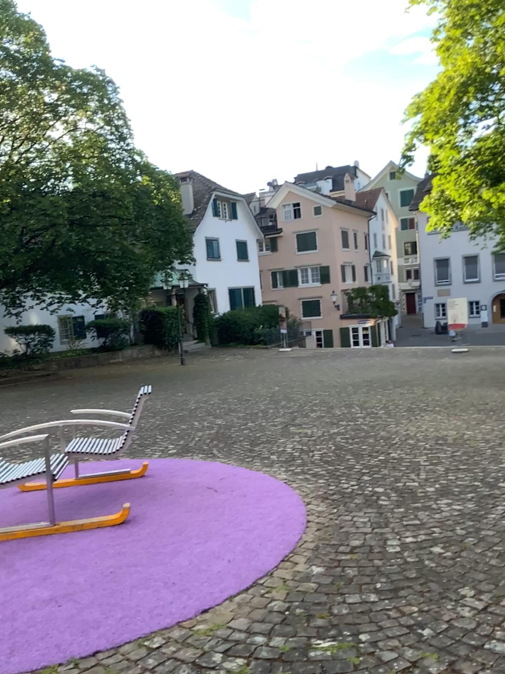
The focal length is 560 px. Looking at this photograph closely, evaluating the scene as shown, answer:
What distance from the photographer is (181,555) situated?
11.1 ft

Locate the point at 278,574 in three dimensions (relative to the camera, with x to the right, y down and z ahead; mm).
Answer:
(151, 1345, 3078)

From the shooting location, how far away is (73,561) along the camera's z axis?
3.39 m

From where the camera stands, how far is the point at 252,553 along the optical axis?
3.36m

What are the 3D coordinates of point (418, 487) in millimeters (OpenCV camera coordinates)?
(1316, 1240, 4406)

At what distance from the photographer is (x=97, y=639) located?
2.46 m

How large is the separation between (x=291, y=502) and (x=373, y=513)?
64 centimetres

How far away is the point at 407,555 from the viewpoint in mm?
3162

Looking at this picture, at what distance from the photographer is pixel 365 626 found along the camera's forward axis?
96.3 inches

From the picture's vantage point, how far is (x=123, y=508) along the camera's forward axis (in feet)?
14.1

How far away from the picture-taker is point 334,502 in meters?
4.25

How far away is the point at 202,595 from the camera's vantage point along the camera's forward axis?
112 inches

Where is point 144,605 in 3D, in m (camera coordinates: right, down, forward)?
(-0.53, 1.37, 2.77)

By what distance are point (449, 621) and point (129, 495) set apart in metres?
2.93
